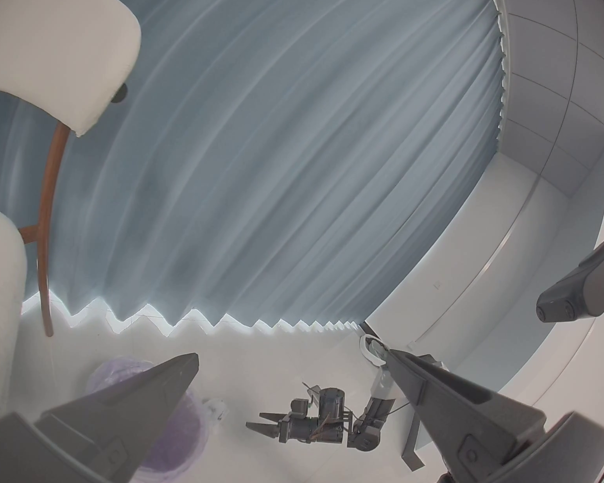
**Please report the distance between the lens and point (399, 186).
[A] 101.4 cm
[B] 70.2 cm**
[A] 101.4 cm

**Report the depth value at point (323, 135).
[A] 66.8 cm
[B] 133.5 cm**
[A] 66.8 cm

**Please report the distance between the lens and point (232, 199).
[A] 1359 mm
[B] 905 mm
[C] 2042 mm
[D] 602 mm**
[D] 602 mm

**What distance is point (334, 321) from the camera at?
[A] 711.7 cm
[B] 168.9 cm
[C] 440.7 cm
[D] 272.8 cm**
[B] 168.9 cm

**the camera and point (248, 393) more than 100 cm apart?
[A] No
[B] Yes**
[A] No

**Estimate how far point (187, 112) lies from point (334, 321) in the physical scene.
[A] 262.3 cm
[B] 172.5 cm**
[B] 172.5 cm

